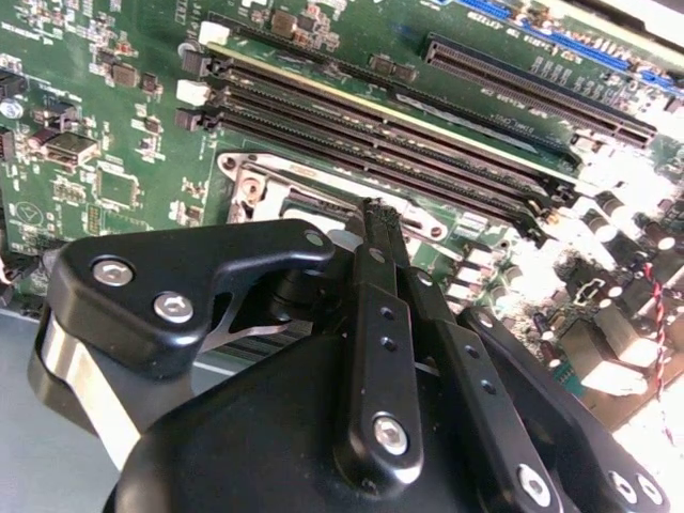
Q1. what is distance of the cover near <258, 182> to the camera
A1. 0.174m

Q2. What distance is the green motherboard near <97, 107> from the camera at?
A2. 0.166m

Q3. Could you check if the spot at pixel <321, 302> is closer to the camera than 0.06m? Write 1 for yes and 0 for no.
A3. 0

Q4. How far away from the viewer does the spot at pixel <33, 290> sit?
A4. 0.222m

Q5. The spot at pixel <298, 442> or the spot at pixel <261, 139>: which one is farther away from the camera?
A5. the spot at pixel <261, 139>

